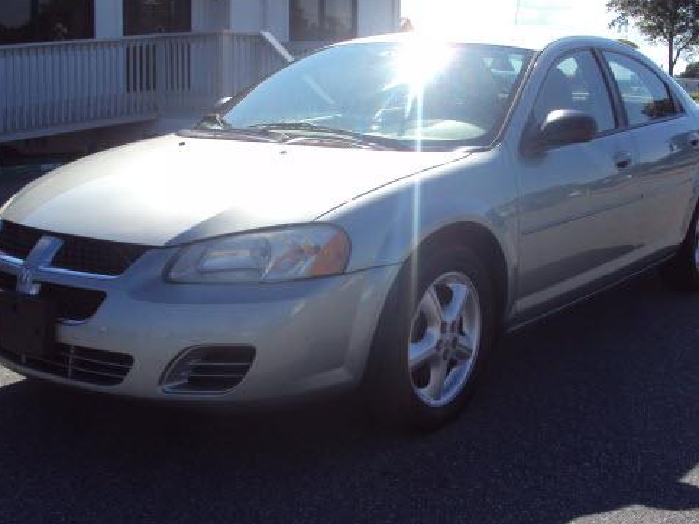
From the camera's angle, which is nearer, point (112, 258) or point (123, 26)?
point (112, 258)

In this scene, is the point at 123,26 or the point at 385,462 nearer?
the point at 385,462

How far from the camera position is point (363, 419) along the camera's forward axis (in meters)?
4.14

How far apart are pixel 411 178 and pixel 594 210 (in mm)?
1345

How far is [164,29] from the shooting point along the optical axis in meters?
16.2

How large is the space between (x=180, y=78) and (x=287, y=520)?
1136 centimetres

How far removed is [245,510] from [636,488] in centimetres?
136

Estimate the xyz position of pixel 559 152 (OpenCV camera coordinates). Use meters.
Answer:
(0.95, -0.50, 4.70)

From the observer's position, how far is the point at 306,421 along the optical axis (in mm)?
4168

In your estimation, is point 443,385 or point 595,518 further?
point 443,385

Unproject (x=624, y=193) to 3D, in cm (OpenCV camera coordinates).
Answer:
(137, -34, 517)

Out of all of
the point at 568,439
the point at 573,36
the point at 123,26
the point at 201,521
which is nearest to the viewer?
the point at 201,521

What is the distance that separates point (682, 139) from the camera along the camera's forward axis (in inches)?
236

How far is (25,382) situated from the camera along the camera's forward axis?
4520mm

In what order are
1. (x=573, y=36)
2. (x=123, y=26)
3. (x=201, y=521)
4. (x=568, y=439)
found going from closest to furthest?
(x=201, y=521) < (x=568, y=439) < (x=573, y=36) < (x=123, y=26)

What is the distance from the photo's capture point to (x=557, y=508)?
3.45m

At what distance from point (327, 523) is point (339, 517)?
6 cm

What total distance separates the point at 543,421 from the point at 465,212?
96 centimetres

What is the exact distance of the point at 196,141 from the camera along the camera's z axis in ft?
15.5

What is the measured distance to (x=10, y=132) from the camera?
39.3 ft

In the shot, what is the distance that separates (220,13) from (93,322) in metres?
14.1

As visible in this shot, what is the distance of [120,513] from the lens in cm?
332

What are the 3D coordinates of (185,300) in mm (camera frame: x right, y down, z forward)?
(-536, 126, 3402)
